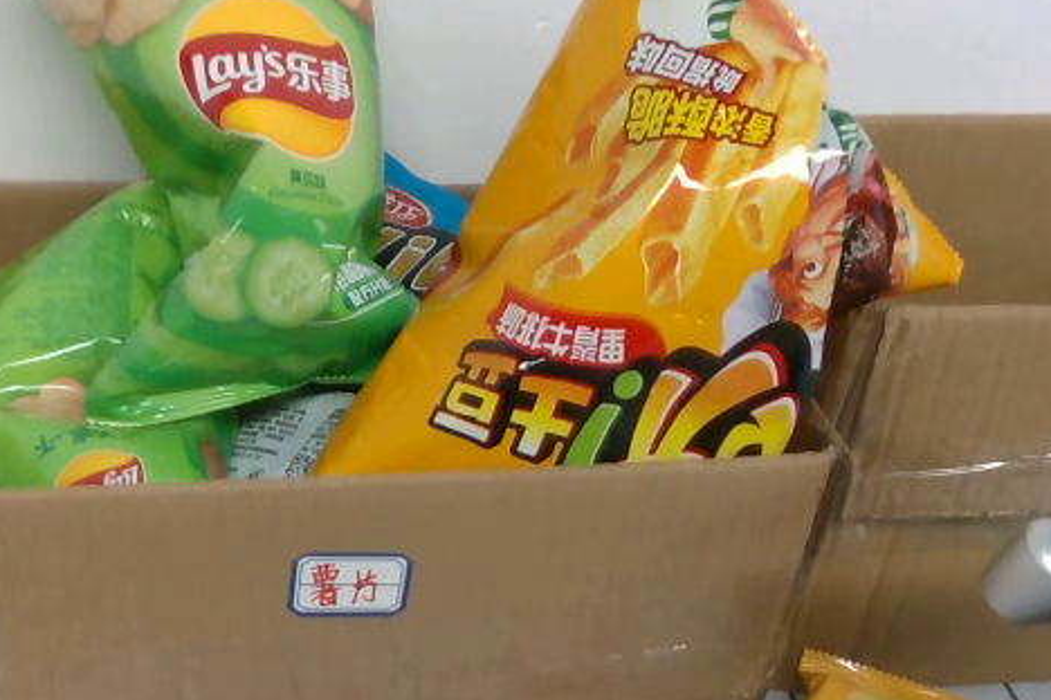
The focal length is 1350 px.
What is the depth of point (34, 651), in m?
0.442
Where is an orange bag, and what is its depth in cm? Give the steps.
Pixel: (632, 308)
Edge pixels: (480, 195), (813, 385)
Apparent span = √((813 − 480)² + (385 − 195)²) = 383 px
Physical span ≈ 13.6 cm
Distance = focal length × physical span ÷ apparent span = 1350 × 13.6 ÷ 383 = 47.9 cm
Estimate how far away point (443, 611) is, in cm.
48.4
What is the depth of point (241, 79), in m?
0.461
